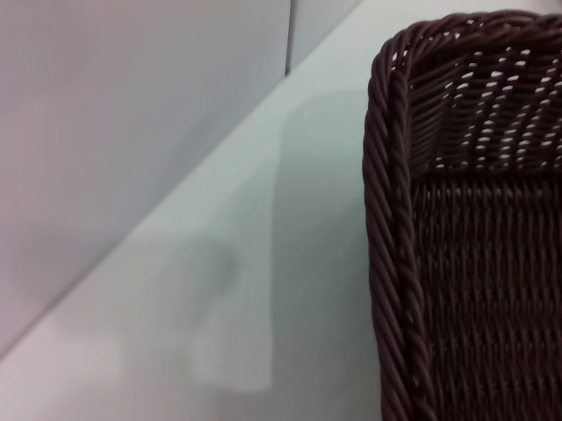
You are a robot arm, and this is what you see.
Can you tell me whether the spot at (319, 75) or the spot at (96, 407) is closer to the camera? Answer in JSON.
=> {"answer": "spot at (96, 407)"}
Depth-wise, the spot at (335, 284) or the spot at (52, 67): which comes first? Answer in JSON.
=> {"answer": "spot at (52, 67)"}
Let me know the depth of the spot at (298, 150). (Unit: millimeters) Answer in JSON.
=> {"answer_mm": 375}
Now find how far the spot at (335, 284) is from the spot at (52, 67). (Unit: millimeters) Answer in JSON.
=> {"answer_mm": 207}
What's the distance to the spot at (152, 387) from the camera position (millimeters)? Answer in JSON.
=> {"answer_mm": 317}
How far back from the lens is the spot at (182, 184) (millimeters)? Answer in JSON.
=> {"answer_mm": 363}
